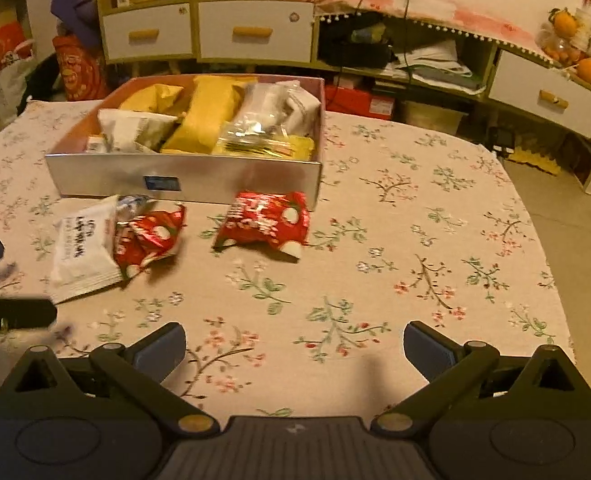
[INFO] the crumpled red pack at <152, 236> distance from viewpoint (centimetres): 19.4
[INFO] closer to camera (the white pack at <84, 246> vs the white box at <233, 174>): white pack
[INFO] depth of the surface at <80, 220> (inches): 8.3
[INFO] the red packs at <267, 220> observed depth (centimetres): 21.6
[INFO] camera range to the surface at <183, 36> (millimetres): 914
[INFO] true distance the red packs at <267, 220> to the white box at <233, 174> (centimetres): 5.5
